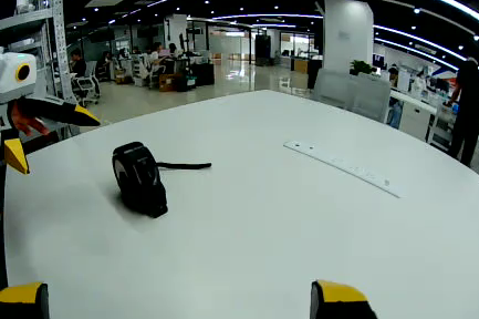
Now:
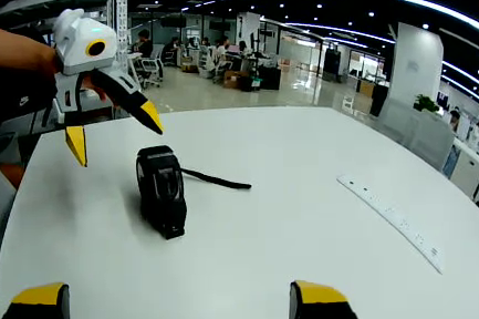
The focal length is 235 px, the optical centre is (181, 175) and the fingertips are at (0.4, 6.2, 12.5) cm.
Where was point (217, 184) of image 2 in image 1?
[181, 169]
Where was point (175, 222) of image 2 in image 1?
[159, 202]
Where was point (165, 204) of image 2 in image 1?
[147, 187]
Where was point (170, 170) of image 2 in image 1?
[146, 158]
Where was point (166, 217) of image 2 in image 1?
[151, 199]
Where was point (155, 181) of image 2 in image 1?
[135, 170]
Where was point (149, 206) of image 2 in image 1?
[132, 194]
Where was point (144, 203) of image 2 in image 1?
[125, 194]
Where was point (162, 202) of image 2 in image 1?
[144, 186]
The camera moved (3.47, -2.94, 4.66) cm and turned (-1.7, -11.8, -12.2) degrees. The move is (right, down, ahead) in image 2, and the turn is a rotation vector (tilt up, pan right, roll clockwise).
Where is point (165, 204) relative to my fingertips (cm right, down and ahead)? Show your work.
Same point in image 1: (147, 187)
Lens distortion: small
Without the rotation = (147, 187) rotated by (1.7, 11.8, 12.2) degrees = (194, 178)
Shift in x = 194 - 165 = 29 px
Pixels from centre = 194 - 181 = 13 px
Depth = (focal length * move right - pixels from centre * move ahead) / shift = (235 * 3.47 - 13 * 4.66) / 29 = (815.45 - 60.58) / 29 = 754.87 / 29 = 26.0 cm
Right of the camera = (x - centre x) * depth / focal length = (165 - 181) * 26.0 / 235 = -1.8 cm
Down from the camera = (y - centre y) * depth / focal length = (204 - 175) * 26.0 / 235 = 3.2 cm
Offset = (right, down, depth) - fingertips = (-1.8, 3.2, 26.0) - (0.4, 6.2, 12.5) = (-2.2, -3.0, 13.5) cm
Between the fingers? no
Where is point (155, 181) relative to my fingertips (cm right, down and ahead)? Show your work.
Same point in image 1: (135, 170)
Lens distortion: small
Without the rotation = (135, 170) rotated by (1.7, 11.8, 12.2) degrees = (186, 159)
Shift in x = 186 - 155 = 31 px
Pixels from centre = 186 - 181 = 5 px
Depth = (focal length * move right - pixels from centre * move ahead) / shift = (235 * 3.47 - 5 * 4.66) / 31 = (815.45 - 23.3) / 31 = 792.15 / 31 = 25.6 cm
Right of the camera = (x - centre x) * depth / focal length = (155 - 181) * 25.6 / 235 = -2.8 cm
Down from the camera = (y - centre y) * depth / focal length = (181 - 175) * 25.6 / 235 = 0.7 cm
Offset = (right, down, depth) - fingertips = (-2.8, 0.7, 25.6) - (0.4, 6.2, 12.5) = (-3.2, -5.5, 13.1) cm
Between the fingers? no
